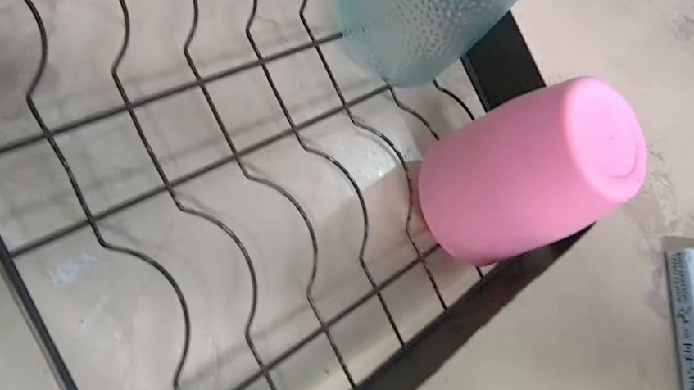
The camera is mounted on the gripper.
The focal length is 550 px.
The opaque pink cup is the destination. Which way should the dish rack seen at [178, 153] be pushed: left or right?
Right.
In terms of width, is the opaque pink cup smaller than 4.9 in? Write 1 for yes and 0 for no.
1
